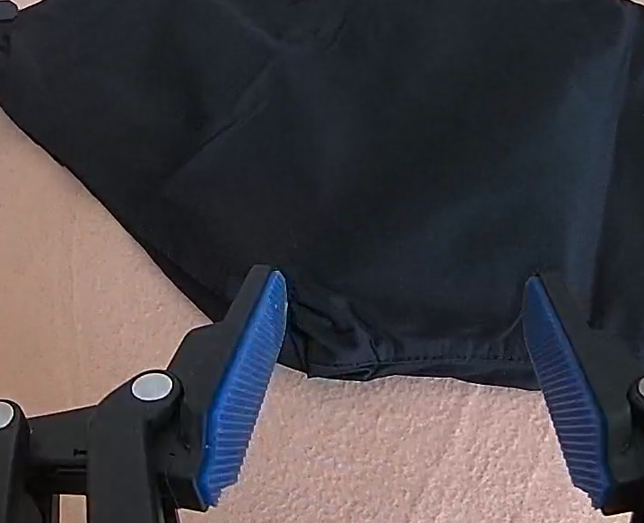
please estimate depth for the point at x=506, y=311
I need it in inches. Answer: Close to 8.3 inches.
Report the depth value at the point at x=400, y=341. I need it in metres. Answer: Approximately 0.210 metres.
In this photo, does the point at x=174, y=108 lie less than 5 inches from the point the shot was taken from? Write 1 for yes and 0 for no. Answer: 0
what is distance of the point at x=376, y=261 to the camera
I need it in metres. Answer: 0.231 metres or so.
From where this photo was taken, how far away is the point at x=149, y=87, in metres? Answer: Looks like 0.324 metres.
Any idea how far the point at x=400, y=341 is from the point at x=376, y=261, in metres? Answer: Estimated: 0.038 metres.
